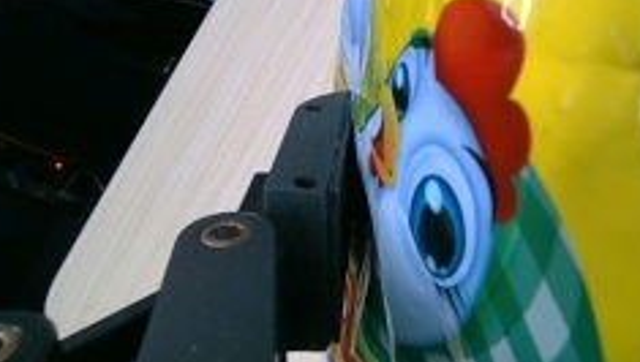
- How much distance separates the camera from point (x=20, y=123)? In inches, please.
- Roughly 72.1 inches from the viewpoint.
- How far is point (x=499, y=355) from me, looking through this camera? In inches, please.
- Somewhere near 2.5 inches.
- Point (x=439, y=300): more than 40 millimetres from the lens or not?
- Yes.
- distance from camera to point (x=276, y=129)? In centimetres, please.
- Maybe 36.7 centimetres.
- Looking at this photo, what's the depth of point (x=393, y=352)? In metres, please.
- About 0.084 metres.
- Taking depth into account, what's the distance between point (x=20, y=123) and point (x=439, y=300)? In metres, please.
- ~1.972 metres
